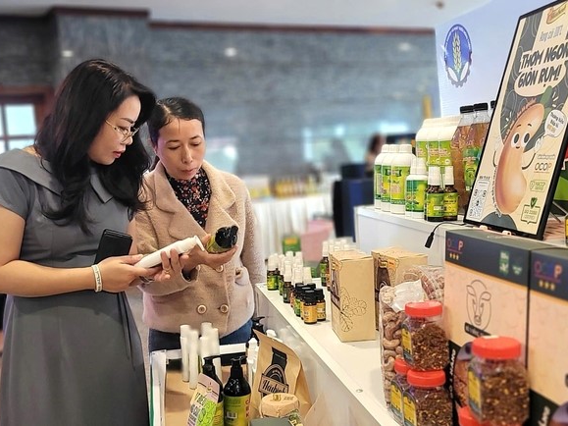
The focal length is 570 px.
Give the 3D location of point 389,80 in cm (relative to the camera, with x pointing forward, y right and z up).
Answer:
(727, 135, 169)

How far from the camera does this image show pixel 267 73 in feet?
21.9

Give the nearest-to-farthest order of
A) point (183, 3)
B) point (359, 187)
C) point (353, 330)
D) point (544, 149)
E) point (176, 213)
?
1. point (544, 149)
2. point (353, 330)
3. point (176, 213)
4. point (359, 187)
5. point (183, 3)

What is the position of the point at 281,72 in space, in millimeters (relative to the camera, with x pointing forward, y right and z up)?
(6735, -34, 1663)

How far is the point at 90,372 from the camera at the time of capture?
151cm

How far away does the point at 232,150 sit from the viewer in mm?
6619

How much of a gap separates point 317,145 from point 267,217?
1928mm

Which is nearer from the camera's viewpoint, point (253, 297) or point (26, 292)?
point (26, 292)

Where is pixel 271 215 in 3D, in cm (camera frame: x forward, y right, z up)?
(543, -12, -2)

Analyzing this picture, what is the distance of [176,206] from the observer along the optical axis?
185cm

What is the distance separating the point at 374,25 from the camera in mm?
6892

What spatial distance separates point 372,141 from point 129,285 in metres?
5.13

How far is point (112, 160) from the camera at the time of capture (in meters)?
1.51

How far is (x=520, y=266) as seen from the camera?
77 cm

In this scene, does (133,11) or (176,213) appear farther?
(133,11)

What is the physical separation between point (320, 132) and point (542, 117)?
6.03 metres

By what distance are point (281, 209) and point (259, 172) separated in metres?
1.40

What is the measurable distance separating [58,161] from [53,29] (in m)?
4.63

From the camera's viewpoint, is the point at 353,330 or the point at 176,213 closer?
the point at 353,330

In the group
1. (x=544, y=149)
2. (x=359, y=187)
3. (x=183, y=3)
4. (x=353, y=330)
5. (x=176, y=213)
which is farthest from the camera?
(x=183, y=3)

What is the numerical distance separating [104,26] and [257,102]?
1924mm

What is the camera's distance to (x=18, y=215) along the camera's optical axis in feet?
4.46

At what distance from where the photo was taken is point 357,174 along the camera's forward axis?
16.5 feet
